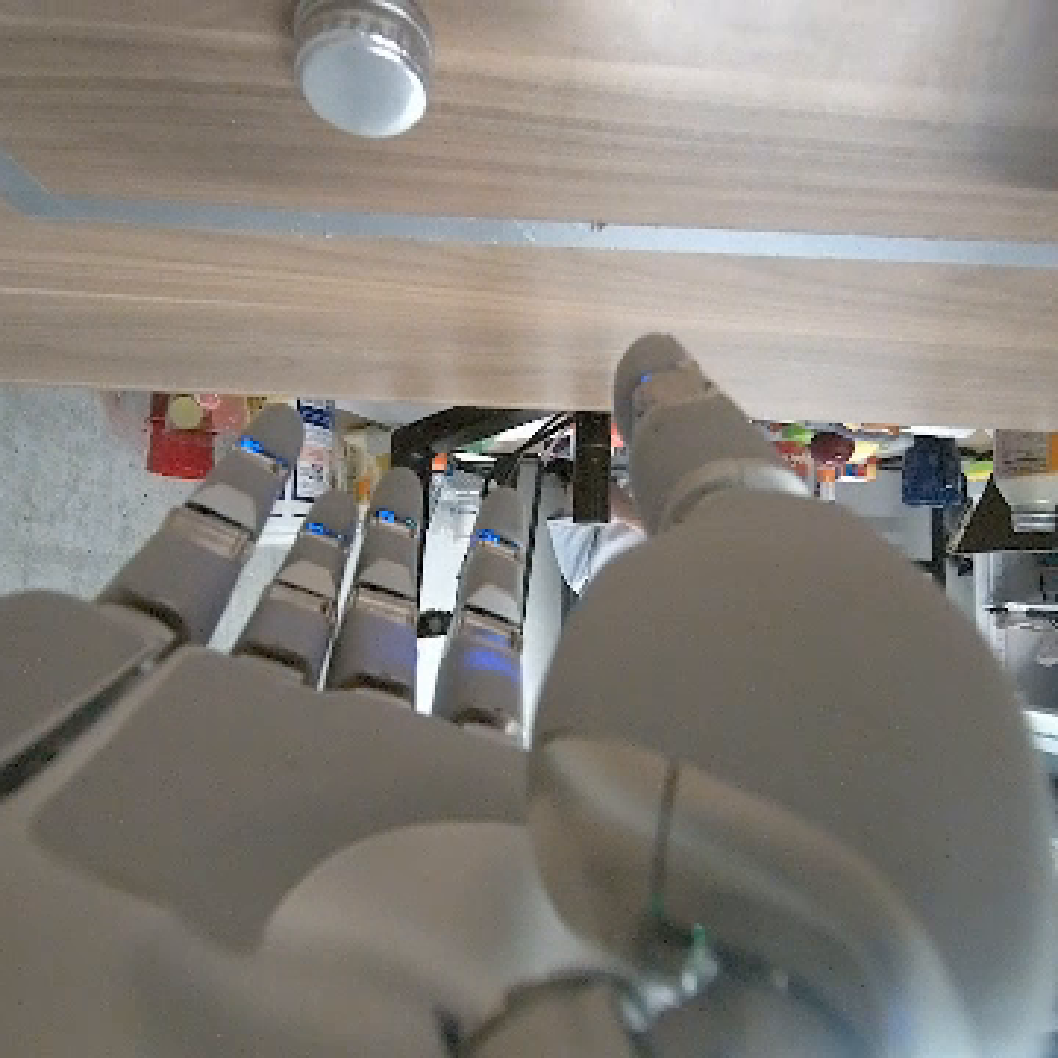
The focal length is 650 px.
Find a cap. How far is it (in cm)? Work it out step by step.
Pixel: (365, 57)
Edge pixels: (292, 69), (430, 69)
Size in pixels = 430 - 292 = 138 px
Physical size ≈ 3.7 cm
Depth = focal length · physical size / size in pixels = 650 · 3.7 / 138 = 17.4 cm
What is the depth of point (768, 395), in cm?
47.9
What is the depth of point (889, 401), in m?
0.485
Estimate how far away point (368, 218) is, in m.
0.268
